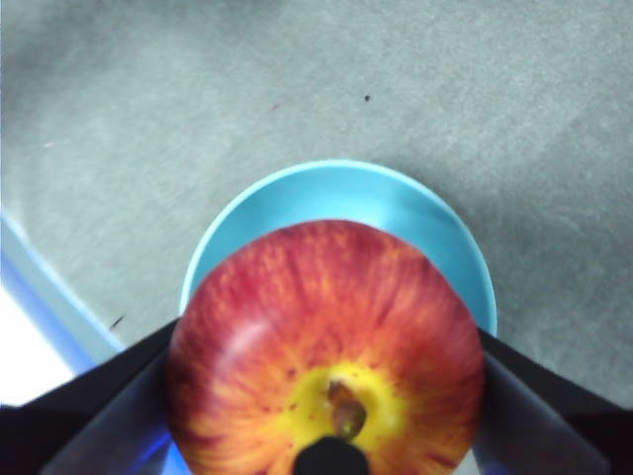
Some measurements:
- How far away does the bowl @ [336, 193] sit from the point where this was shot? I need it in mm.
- 191 millimeters
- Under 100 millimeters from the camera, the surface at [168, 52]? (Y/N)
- N
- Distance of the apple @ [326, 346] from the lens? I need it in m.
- 0.082 meters
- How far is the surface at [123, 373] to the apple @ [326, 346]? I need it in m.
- 0.042 meters
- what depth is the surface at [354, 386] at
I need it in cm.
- 8.3 centimeters
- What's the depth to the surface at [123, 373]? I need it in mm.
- 90 millimeters
